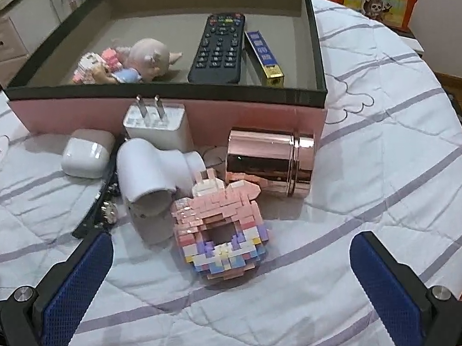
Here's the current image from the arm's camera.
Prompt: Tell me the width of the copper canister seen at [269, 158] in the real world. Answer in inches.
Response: Around 2.0 inches across.

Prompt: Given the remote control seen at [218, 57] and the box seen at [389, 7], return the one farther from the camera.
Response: Farther: the box

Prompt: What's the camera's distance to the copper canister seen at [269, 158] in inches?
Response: Roughly 6.4 inches from the viewpoint.

